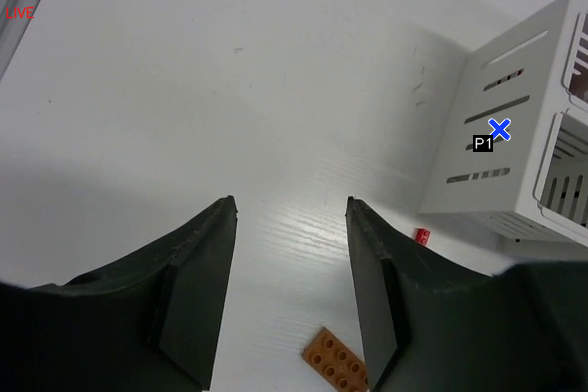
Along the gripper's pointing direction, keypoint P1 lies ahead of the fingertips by 134 millimetres.
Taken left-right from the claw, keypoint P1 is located 165 millimetres right.
